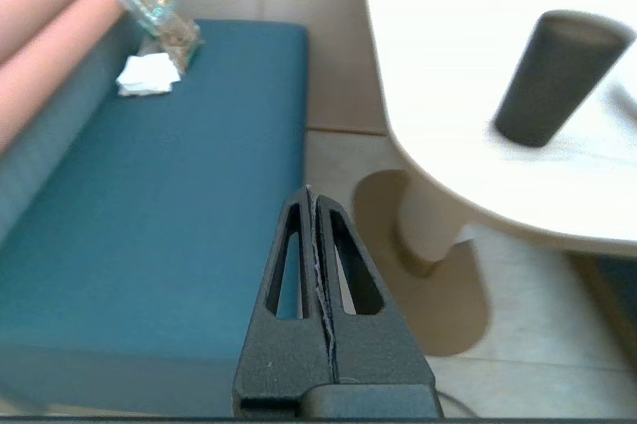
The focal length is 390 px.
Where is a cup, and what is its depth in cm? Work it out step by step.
Position in the image: (558, 78)
Opposite edges: (525, 48), (585, 98)
Size in the image = √((585 - 525)² + (98 - 48)²) = 78 px
Actual size ≈ 7.6 cm
Distance from the camera = focal length × actual size / size in the image = 390 × 7.6 / 78 = 38.0 cm
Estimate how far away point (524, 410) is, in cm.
93.9
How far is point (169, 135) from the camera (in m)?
0.883
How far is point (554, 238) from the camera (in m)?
0.347
